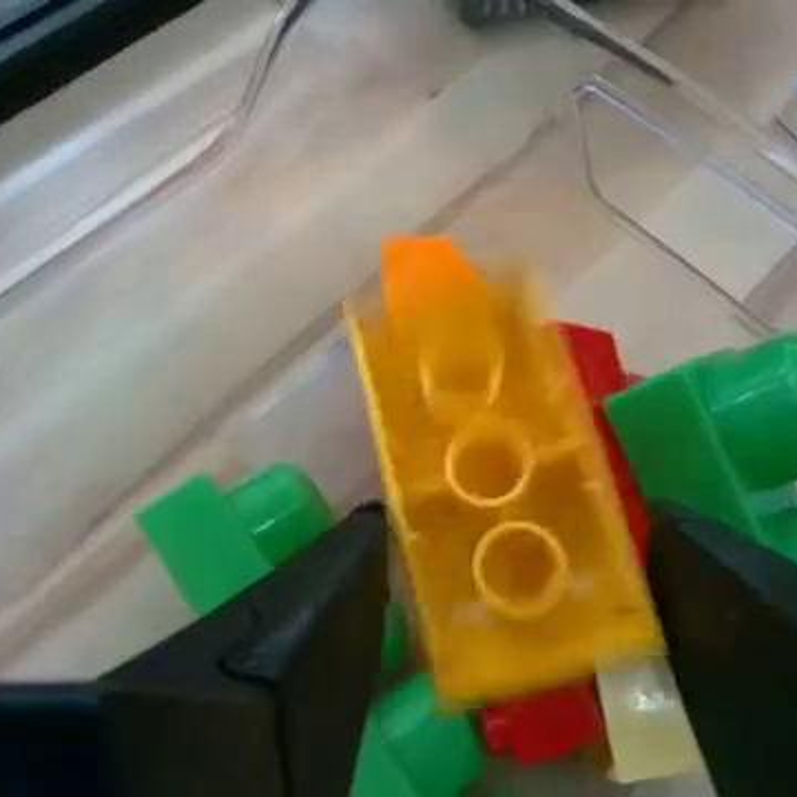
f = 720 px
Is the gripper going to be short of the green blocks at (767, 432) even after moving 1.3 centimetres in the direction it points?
yes
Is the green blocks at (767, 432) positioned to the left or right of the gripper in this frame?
right
